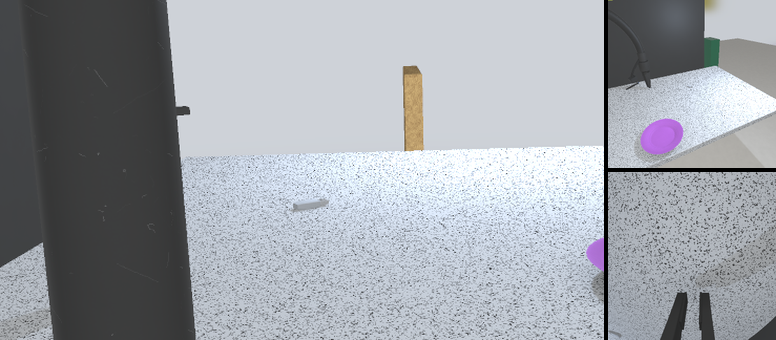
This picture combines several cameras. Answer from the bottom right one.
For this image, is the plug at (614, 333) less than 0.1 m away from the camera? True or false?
False
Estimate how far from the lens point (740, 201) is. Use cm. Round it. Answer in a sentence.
Point (740, 201) sits 8 cm from the camera.
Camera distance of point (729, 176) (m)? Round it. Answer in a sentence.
Looking through the camera, point (729, 176) is about 0.08 m away.
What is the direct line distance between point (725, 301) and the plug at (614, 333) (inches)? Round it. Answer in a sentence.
The real-world distance between point (725, 301) and the plug at (614, 333) is approximately 11 in.
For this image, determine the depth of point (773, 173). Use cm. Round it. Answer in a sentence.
Point (773, 173) has a depth from the camera of 7 cm.
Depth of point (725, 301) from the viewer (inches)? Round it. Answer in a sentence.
The distance between the lens and point (725, 301) is 5 in.
